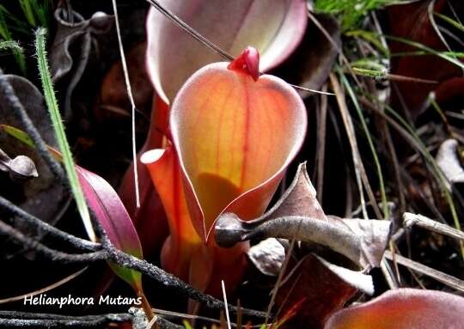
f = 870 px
Looking through the camera, the thin stick seen at <355, 149> is about 39.5 centimeters away.
Out of the surface at <271, 1> and the green grass blade seen at <61, 130>, the one further from the camera is the surface at <271, 1>.
Relative to the camera, the surface at <63, 76> sits at a depth of 37.2 centimeters.
Looking through the camera, the surface at <180, 102> is about 31.1 centimeters away.
The camera is separated from the surface at <295, 110> by 31.1 centimeters.
Measured in 3D, the distance from the thin stick seen at <355, 149> to the green grass blade seen at <61, 130> is 16.4 centimeters.
